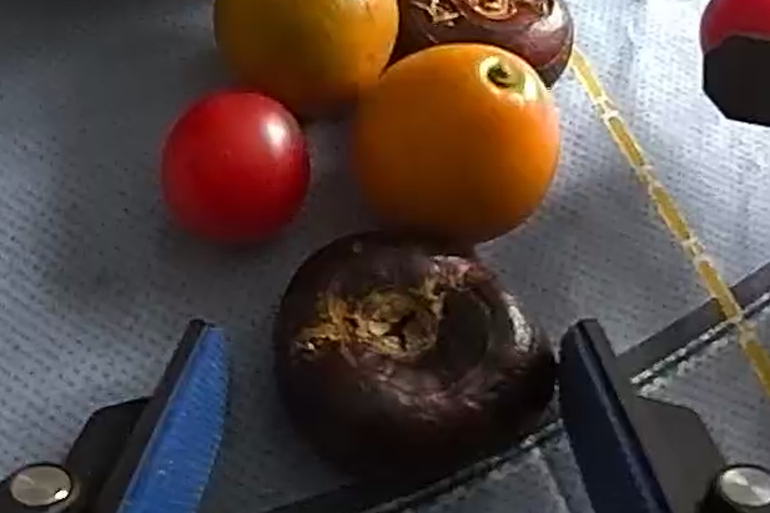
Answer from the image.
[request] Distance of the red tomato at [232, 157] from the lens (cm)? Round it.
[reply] 13 centimeters
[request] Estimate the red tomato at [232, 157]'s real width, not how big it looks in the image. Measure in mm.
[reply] 26 millimeters
